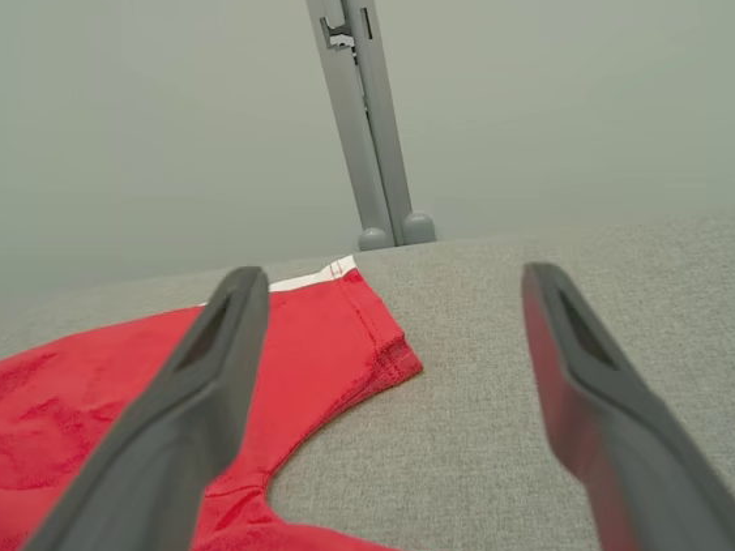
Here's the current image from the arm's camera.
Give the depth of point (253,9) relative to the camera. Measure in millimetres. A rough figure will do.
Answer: 677
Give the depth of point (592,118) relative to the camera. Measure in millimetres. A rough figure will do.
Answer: 714
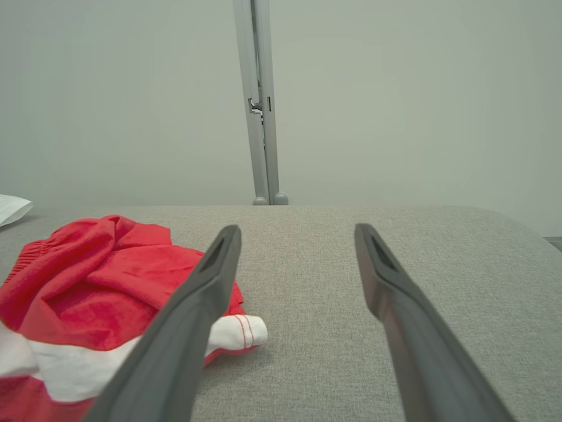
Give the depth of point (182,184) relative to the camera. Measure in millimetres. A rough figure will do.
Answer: 790
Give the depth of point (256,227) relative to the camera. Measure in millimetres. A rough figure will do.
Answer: 396
